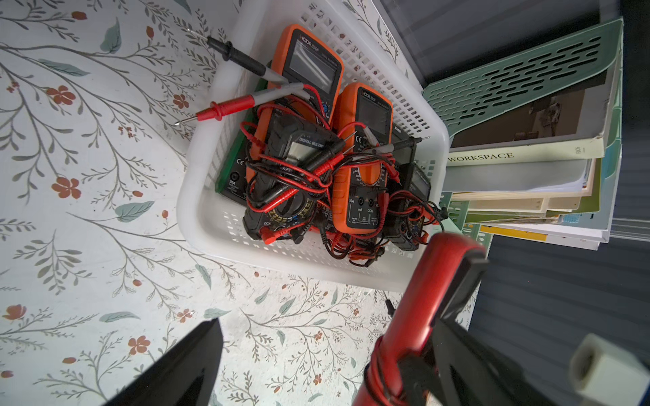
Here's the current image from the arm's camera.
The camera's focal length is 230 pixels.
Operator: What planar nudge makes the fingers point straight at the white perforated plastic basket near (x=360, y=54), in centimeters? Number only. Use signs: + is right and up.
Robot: (+4.4, +11.4)
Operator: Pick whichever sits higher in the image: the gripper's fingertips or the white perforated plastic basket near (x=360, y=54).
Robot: the white perforated plastic basket near (x=360, y=54)
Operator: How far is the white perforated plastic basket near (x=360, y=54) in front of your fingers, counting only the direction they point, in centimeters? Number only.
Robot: 25.8
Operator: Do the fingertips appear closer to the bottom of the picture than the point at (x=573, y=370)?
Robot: no
